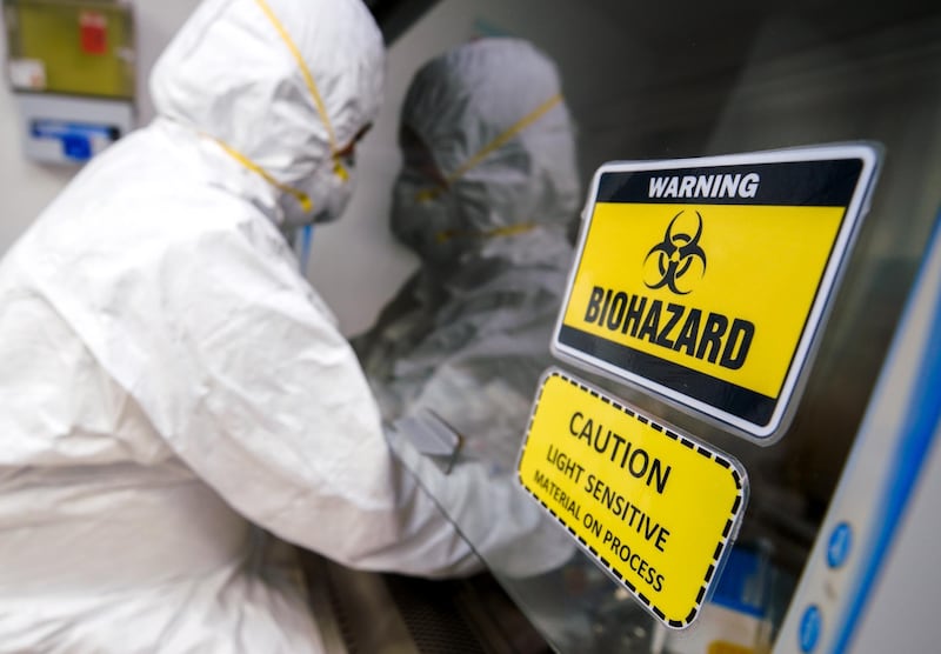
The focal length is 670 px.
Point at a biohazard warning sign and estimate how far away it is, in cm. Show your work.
Location: (715, 277)
Edge pixels: (593, 366), (875, 157)
Size in pixels = sqrt((875 - 593)^2 + (366 - 157)^2) = 351 px
True size: about 20.0 cm
Depth = focal length * true size / size in pixels = 670 * 20.0 / 351 = 38.2 cm
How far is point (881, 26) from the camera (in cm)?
41.3
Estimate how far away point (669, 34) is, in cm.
51.4
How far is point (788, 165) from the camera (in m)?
0.36
